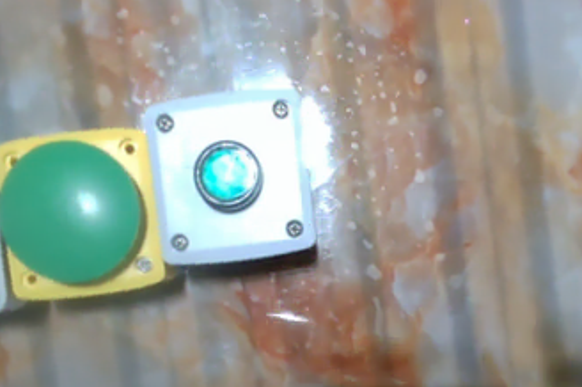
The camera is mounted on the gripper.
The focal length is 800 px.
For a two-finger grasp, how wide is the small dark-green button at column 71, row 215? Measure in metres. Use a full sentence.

To grasp the small dark-green button at column 71, row 215, the gripper must open about 0.062 m.

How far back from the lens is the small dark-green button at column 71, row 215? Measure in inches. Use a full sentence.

From the lens, the small dark-green button at column 71, row 215 is about 13.5 in away.

